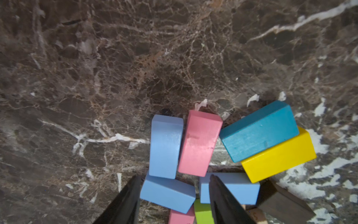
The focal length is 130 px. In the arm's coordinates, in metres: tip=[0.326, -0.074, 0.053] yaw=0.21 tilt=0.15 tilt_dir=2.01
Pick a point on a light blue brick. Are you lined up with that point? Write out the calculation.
Light blue brick: pixel (168, 194)
Going straight down, the gripper lands at: (176, 155)
Offset right in the image ≈ -0.009 m
Offset up in the image ≈ -0.049 m
Image right, in the arm's axes = (cos(yaw), sin(yaw)) = (cos(0.21), sin(0.21)) = (0.978, 0.208)
Image up, in the arm's axes = (-sin(yaw), cos(yaw)) = (-0.208, 0.978)
Move = offset right × image right + offset up × image up = -0.009 × (0.978, 0.208) + (-0.049) × (-0.208, 0.978) = (0.001, -0.050) m
Target = tip + move = (0.326, -0.074) + (0.001, -0.050) = (0.327, -0.124) m
Distance to move = √(0.001² + (-0.050)²) = 0.050 m
Lined up (within 0.02 m)? 0.050 ≥ 0.02, so no
